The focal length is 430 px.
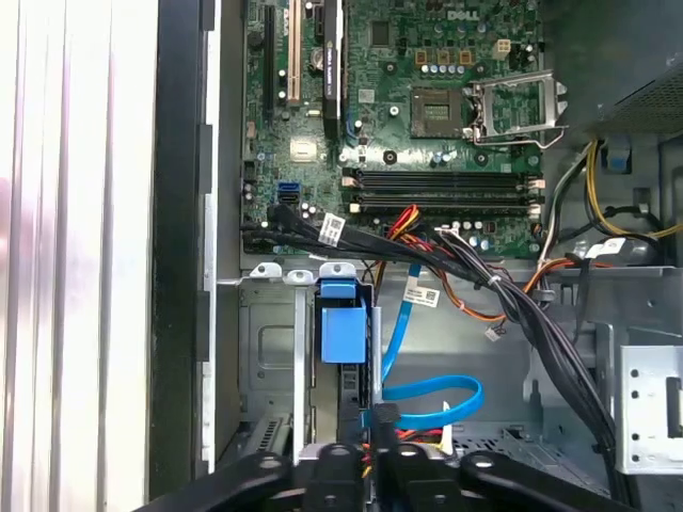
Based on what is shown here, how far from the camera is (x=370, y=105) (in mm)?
348

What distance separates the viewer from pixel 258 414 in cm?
35.1

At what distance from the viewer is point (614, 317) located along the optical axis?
255 millimetres

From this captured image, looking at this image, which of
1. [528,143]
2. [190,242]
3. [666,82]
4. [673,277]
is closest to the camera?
[190,242]

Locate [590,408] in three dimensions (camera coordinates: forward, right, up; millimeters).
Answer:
(228, 137, -80)

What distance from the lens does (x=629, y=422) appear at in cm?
19.8

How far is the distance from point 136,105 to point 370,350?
303mm

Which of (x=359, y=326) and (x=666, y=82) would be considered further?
(x=666, y=82)

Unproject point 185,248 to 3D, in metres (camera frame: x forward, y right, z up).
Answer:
(0.186, -0.067, 0.006)

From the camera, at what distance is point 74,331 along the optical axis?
35.8 centimetres

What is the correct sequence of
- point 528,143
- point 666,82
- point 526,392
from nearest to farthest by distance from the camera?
point 666,82, point 526,392, point 528,143

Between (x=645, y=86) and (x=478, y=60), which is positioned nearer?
(x=645, y=86)

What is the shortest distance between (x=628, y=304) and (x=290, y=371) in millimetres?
245

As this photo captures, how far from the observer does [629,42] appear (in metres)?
0.26

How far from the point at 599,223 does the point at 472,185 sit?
3.89 inches

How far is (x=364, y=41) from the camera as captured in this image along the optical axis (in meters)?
0.35

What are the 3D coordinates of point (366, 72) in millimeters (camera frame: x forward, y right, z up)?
(350, 23, 156)

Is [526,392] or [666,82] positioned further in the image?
[526,392]

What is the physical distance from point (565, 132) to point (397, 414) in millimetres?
280

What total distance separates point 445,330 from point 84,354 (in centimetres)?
30.7

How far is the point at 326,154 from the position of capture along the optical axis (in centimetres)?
34.5

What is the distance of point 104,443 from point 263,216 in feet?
0.77

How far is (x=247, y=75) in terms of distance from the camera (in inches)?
13.78
